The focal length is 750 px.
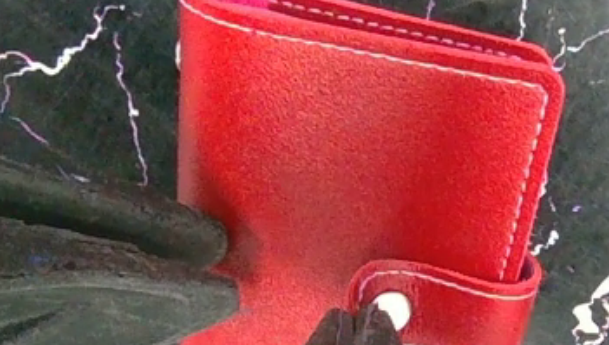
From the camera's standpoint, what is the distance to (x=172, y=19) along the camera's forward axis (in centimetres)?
16.9

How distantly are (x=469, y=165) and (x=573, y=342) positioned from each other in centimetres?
5.8

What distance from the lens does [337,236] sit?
0.499 feet

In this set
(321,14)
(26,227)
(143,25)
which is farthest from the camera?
(143,25)

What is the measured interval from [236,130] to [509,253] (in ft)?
0.191

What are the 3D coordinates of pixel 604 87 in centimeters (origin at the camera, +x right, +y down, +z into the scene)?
(5.8, -1.6, 14.0)

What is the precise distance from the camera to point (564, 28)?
0.139 m

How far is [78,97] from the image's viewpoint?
186 millimetres

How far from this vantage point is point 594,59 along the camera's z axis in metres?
0.139

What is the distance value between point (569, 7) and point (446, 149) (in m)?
0.035

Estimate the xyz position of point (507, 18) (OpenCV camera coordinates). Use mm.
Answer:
(39, -29, 142)

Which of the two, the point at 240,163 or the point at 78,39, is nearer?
the point at 240,163

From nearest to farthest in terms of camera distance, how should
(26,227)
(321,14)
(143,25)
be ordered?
(26,227)
(321,14)
(143,25)

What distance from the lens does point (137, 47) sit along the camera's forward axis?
0.573 feet

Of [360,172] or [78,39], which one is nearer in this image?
[360,172]

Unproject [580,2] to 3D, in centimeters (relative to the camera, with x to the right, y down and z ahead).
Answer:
(5.1, -3.1, 13.6)

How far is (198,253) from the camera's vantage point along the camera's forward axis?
0.537ft

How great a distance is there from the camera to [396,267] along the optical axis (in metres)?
0.147

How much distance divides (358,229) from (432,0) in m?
0.047

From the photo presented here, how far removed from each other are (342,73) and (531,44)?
36mm

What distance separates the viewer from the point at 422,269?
0.146 metres

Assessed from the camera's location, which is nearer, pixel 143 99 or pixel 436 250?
pixel 436 250
